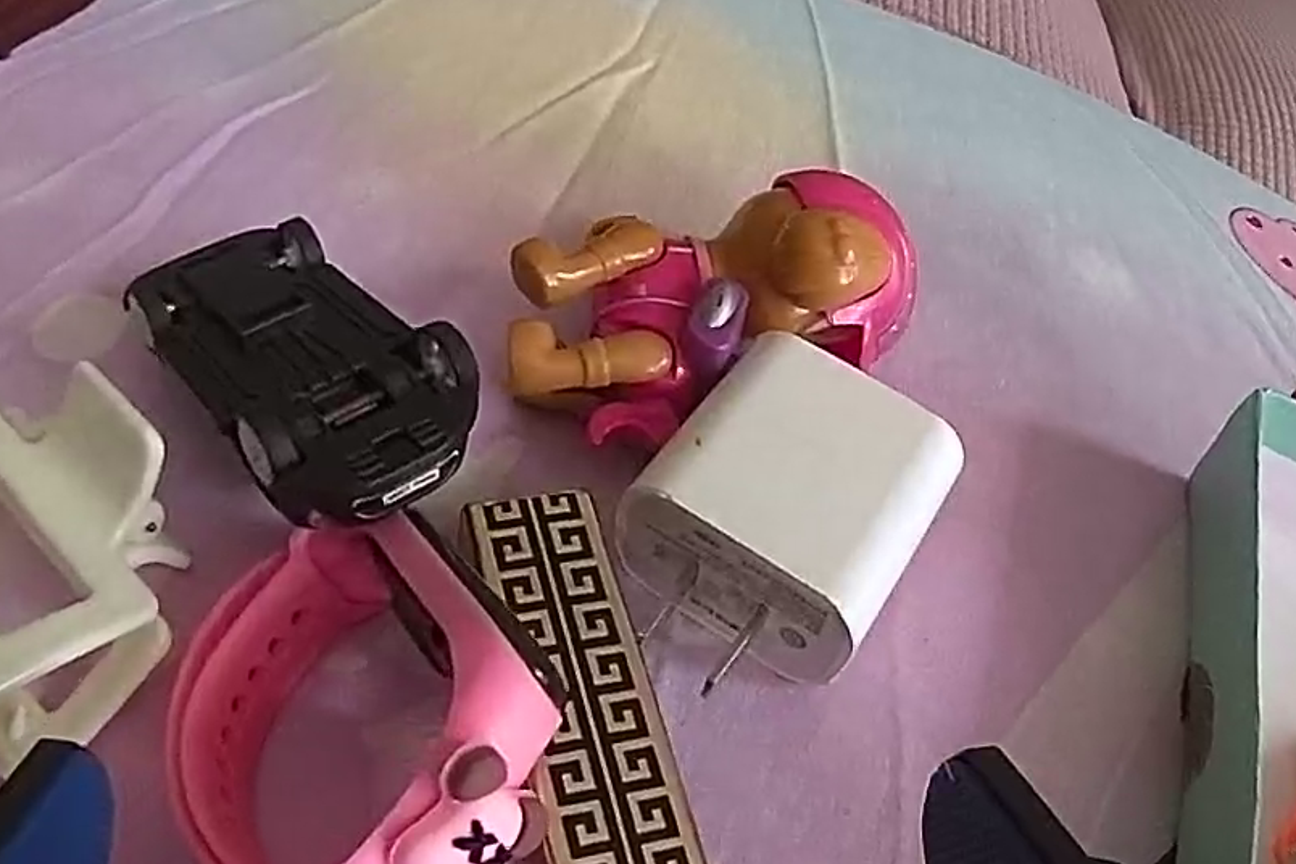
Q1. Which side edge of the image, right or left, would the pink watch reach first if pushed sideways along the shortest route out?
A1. left

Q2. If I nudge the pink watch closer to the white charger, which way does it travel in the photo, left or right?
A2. right

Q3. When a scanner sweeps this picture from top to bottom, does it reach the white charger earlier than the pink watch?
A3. yes

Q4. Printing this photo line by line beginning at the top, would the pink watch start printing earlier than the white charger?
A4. no

